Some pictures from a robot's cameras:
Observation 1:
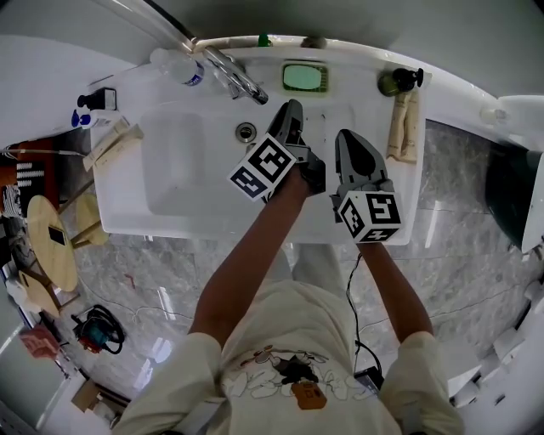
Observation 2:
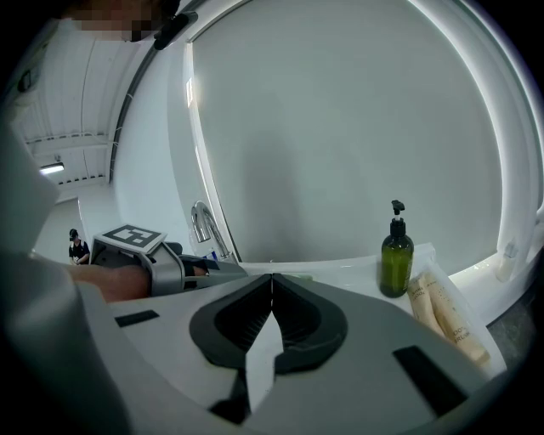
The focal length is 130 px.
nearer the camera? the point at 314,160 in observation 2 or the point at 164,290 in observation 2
Comparing how far the point at 314,160 in observation 2 and the point at 164,290 in observation 2 are from the camera, the nearer is the point at 164,290 in observation 2.

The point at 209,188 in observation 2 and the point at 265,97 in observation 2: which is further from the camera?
Between the point at 209,188 in observation 2 and the point at 265,97 in observation 2, the object deeper in the scene is the point at 209,188 in observation 2.

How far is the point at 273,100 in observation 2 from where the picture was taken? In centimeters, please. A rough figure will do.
The estimated depth of the point at 273,100 in observation 2 from the camera is 42 cm.

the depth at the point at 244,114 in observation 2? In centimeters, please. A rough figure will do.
From where the picture was taken, the point at 244,114 in observation 2 is about 48 cm away.

